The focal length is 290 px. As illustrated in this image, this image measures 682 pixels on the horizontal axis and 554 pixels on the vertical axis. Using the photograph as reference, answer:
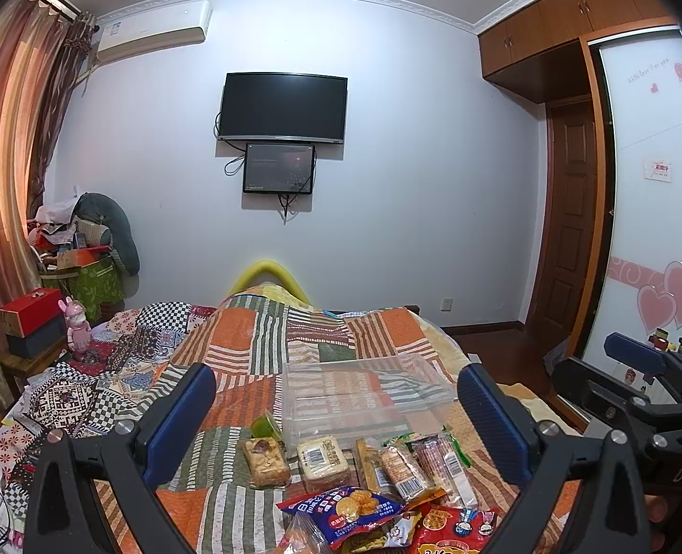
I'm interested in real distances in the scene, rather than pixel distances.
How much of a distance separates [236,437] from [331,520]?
0.24 meters

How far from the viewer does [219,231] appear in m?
1.60

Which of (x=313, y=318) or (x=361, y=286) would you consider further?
(x=361, y=286)

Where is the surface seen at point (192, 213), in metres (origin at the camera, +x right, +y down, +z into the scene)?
(-0.873, -0.381, 1.535)

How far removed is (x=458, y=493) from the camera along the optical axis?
233 mm

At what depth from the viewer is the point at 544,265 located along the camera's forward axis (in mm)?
1953

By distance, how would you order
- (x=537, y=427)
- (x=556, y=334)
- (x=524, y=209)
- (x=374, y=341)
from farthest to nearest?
1. (x=524, y=209)
2. (x=556, y=334)
3. (x=374, y=341)
4. (x=537, y=427)

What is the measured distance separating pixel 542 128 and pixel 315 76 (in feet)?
6.27

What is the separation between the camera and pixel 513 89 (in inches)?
65.60

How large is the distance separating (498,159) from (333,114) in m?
1.27

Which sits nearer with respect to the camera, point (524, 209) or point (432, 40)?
point (432, 40)

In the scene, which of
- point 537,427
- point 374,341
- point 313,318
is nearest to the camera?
point 537,427

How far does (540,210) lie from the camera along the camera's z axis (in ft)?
6.50

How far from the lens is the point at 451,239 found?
191.2cm

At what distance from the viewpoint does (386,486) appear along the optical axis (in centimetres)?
25.6

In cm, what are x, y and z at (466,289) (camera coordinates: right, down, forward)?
(94.1, 9.3, 204.5)

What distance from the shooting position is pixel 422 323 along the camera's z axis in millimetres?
887

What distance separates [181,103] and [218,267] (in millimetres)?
1075

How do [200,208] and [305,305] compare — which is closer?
[305,305]

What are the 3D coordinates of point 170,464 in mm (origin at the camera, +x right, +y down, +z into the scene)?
(-53, 58, 65)

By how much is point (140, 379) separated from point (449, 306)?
1960mm

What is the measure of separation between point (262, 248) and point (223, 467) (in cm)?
146.5

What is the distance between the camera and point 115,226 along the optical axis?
131.6 centimetres
